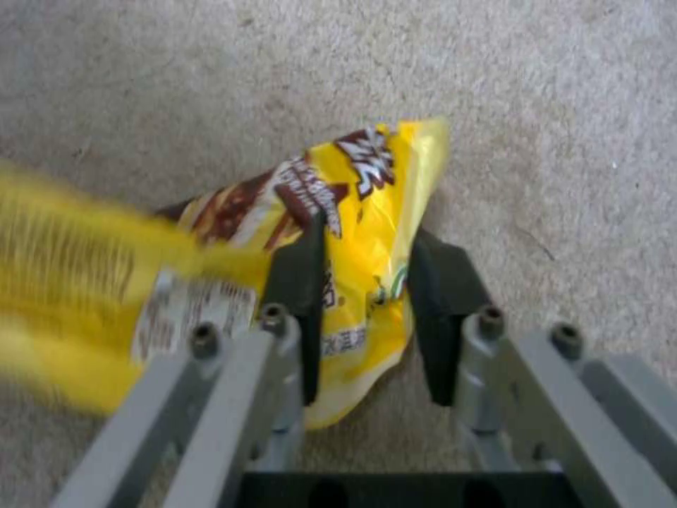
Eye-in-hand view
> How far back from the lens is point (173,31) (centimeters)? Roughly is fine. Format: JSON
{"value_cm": 18}
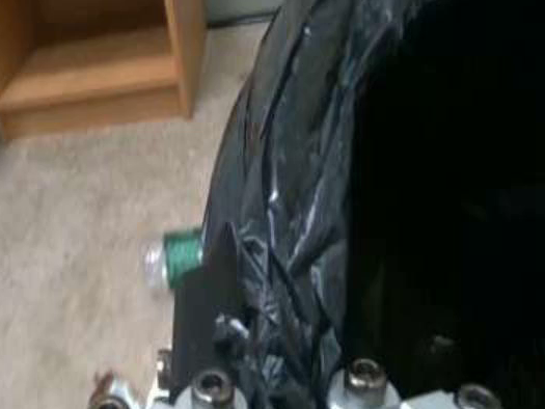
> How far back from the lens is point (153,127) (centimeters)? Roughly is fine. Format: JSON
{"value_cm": 93}
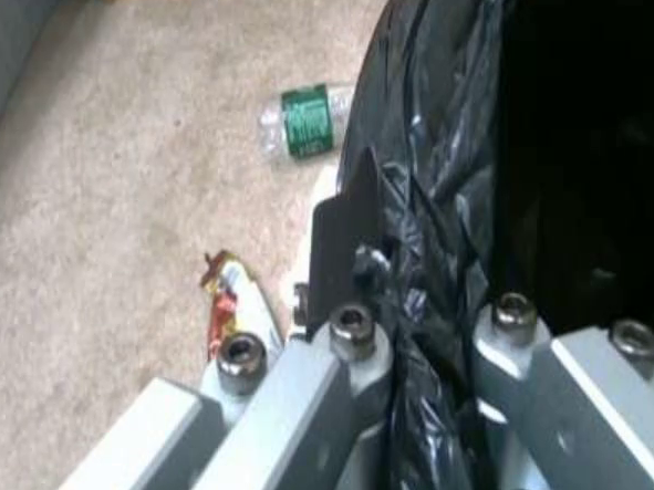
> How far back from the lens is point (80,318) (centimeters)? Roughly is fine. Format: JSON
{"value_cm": 57}
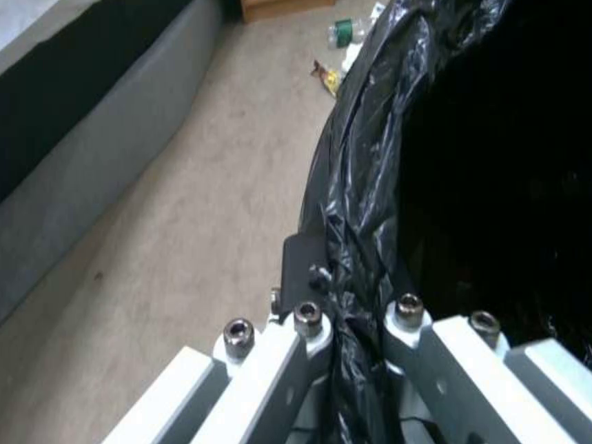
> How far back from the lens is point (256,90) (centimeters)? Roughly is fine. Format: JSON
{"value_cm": 105}
